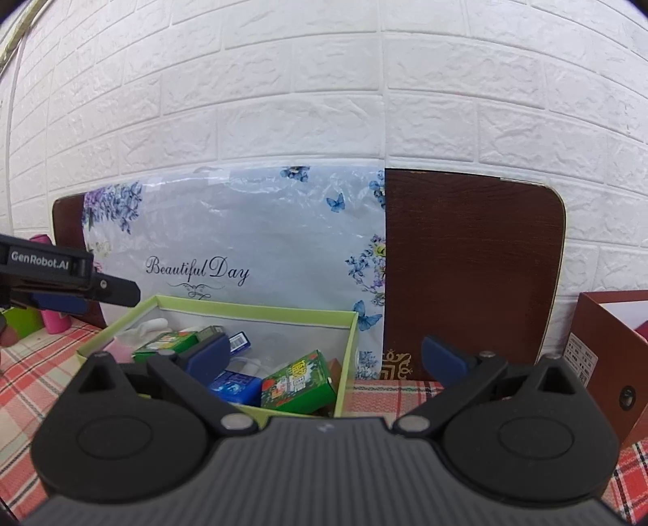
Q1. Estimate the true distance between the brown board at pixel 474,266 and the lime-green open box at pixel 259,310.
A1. Just about 243 millimeters.

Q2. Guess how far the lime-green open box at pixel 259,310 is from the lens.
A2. 338 millimeters or so.

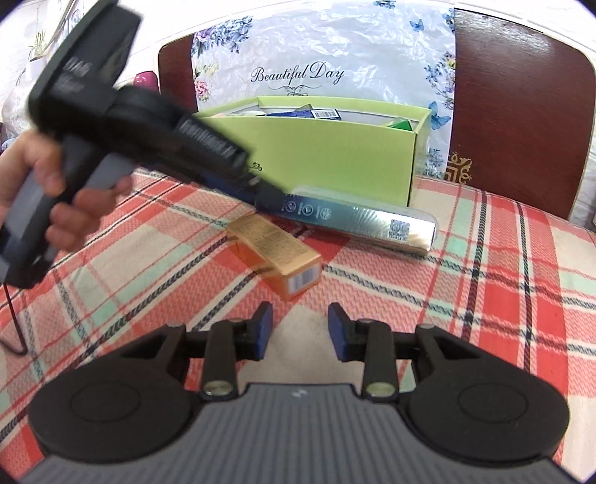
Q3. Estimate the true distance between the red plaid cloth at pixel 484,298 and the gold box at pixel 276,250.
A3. Just about 157 millimeters.

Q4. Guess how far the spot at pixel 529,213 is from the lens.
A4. 245 millimeters or so.

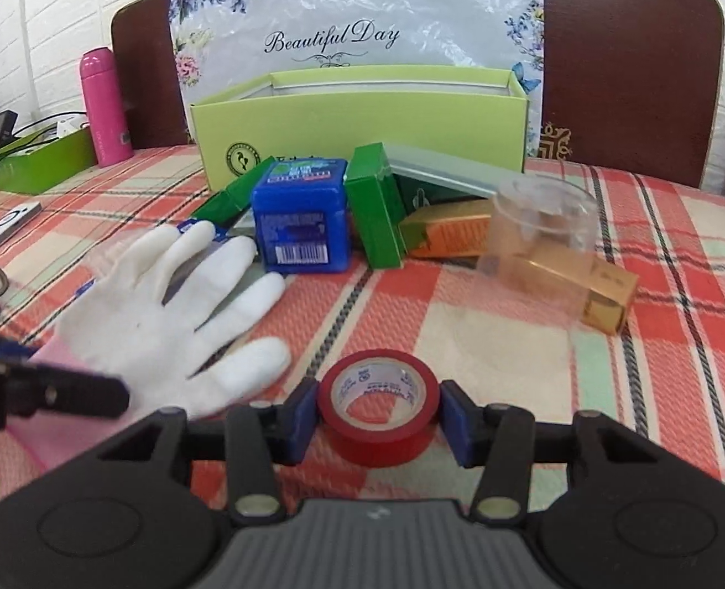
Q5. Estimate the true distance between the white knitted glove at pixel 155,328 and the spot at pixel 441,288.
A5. Just about 158 millimeters.

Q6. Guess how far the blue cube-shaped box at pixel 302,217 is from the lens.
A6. 226 millimeters or so.

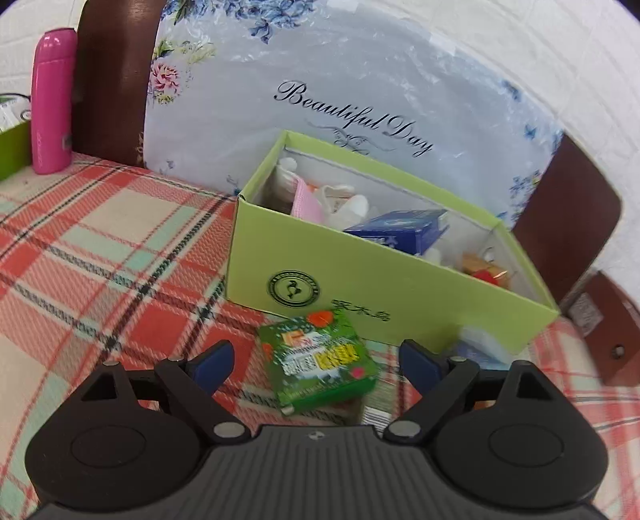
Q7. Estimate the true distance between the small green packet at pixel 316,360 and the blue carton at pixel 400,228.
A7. Just about 123 millimeters.

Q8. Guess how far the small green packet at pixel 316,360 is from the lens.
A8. 169 millimeters or so.

